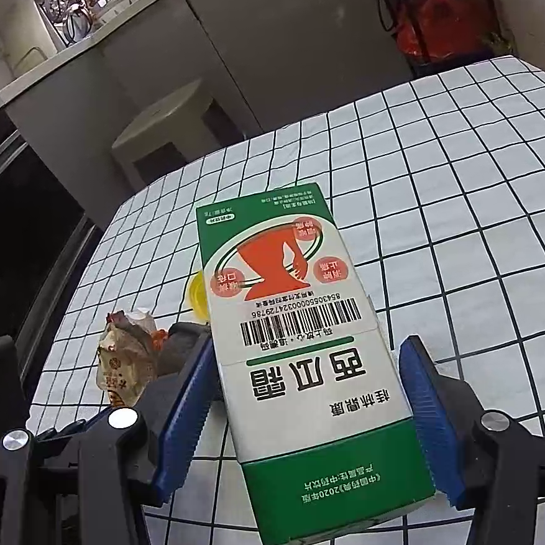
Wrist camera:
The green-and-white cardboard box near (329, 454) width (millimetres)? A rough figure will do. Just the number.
48

